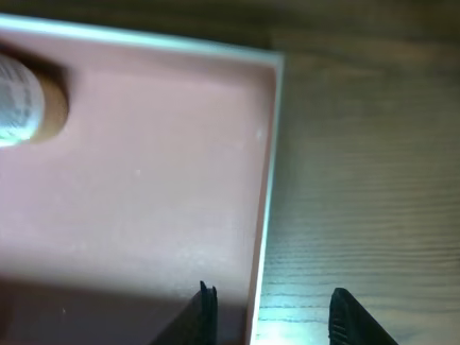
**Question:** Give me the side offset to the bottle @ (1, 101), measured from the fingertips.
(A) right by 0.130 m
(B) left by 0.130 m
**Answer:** (B) left by 0.130 m

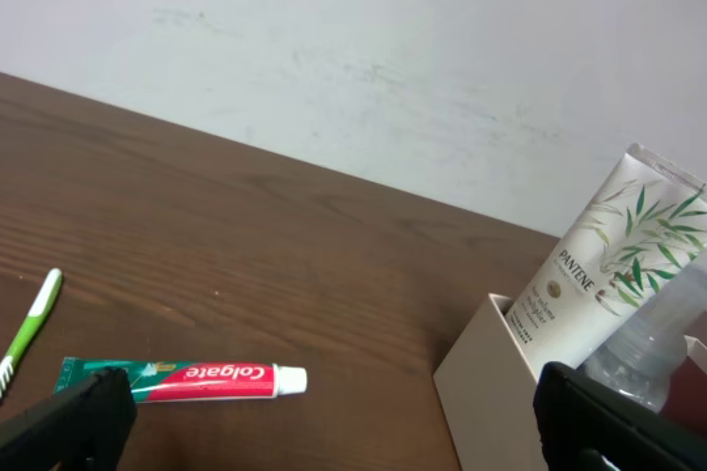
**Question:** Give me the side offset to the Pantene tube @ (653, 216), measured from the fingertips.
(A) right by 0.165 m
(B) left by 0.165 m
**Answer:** (A) right by 0.165 m

